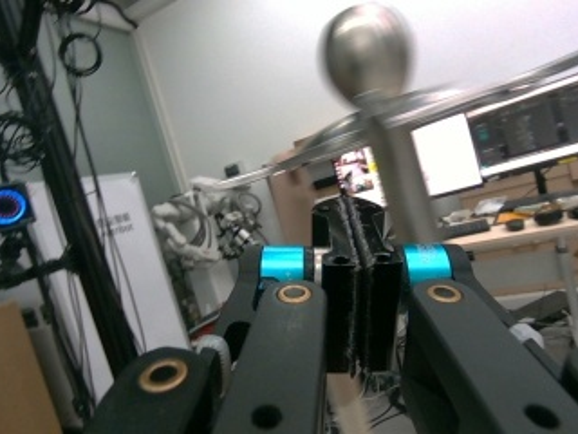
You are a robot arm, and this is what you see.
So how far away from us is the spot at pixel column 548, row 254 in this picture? The z-distance from the camera to the spot at pixel column 548, row 254 is 164.1 cm.
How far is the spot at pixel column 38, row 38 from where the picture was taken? The z-distance from the camera to the spot at pixel column 38, row 38 is 139.7 cm.
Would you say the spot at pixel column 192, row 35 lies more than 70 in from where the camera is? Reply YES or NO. YES
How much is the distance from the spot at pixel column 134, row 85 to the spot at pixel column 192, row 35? The estimated distance from the spot at pixel column 192, row 35 to the spot at pixel column 134, row 85 is 70.5 cm.
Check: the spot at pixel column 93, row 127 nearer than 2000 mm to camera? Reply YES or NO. NO
